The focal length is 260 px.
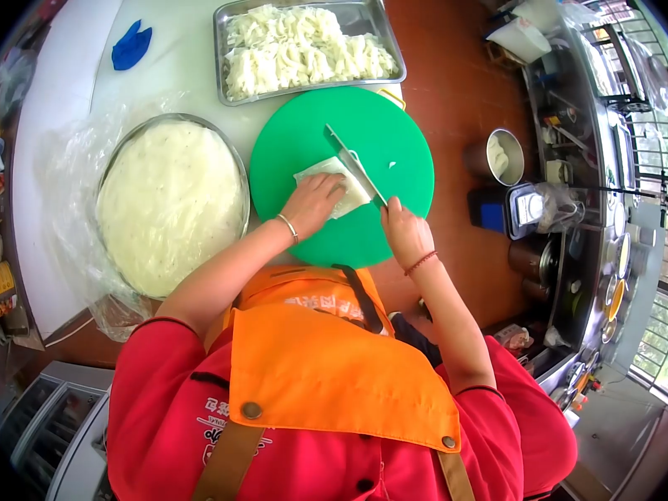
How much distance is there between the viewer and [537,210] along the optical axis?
116.3cm

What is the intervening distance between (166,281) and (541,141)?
2338mm

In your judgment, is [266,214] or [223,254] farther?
[266,214]

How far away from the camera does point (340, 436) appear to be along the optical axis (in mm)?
160

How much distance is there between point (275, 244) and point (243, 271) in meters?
0.072

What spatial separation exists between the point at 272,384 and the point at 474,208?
1.631m

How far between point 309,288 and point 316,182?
19.1 cm

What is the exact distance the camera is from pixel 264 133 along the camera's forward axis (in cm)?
48.4

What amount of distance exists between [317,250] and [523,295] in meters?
1.950

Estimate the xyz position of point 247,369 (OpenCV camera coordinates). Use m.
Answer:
(-0.068, 0.093, 0.177)

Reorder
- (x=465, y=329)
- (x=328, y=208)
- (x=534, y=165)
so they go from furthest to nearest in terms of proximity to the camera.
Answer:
(x=534, y=165)
(x=328, y=208)
(x=465, y=329)

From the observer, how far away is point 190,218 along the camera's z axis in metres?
0.453

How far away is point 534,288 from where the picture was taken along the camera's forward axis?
151.9 cm

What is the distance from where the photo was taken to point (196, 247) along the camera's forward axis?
467 millimetres

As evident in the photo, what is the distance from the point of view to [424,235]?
42.5 centimetres

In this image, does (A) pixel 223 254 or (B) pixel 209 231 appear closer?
(A) pixel 223 254

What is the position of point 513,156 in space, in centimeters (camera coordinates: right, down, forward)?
(112.8, -60.2, 124.5)

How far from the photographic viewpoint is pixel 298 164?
51.0 centimetres

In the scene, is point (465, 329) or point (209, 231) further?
point (209, 231)

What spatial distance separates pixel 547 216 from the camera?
1238 millimetres

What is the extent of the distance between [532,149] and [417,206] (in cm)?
175.2

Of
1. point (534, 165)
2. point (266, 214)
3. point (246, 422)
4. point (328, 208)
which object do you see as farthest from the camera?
point (534, 165)

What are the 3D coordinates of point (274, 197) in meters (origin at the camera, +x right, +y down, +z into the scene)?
(-0.123, -0.110, 0.516)
